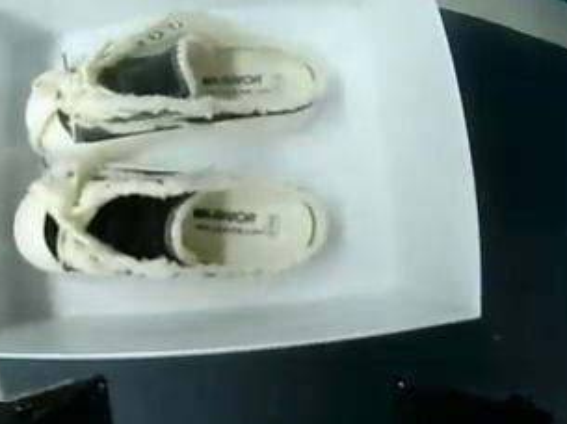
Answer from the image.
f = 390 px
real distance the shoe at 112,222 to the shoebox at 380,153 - 24.0 cm
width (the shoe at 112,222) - 6.9 cm
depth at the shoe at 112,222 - 27.8 cm
